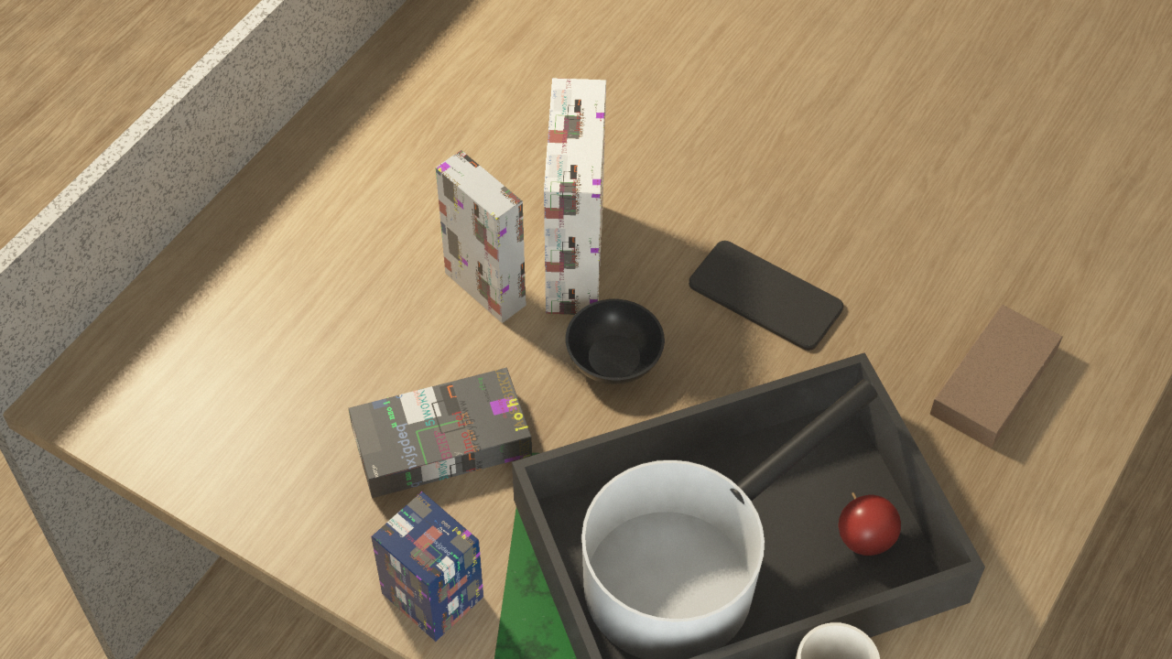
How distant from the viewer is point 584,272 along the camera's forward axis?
1.811 metres

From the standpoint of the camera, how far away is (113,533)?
2110 millimetres

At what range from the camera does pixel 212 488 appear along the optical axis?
68.70 inches

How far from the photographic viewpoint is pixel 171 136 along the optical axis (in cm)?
183.6

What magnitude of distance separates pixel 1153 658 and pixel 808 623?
947 millimetres

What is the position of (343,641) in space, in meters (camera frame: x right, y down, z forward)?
(-0.327, 0.421, 2.329)

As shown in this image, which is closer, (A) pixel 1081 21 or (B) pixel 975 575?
(B) pixel 975 575

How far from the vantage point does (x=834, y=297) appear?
1882 mm

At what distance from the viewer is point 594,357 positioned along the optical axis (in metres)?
1.837

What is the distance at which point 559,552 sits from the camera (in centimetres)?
170.3

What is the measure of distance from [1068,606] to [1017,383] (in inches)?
27.42

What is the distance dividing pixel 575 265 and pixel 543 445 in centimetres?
19.0

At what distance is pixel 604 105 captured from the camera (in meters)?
1.773

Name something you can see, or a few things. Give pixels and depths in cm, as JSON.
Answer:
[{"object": "phone", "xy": [766, 295], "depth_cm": 188.2}]

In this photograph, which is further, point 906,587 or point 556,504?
point 556,504

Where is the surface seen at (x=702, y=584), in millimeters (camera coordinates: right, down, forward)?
(114, 248, 1680)

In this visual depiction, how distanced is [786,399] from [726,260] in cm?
21.8

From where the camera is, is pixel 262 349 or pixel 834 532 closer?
pixel 834 532
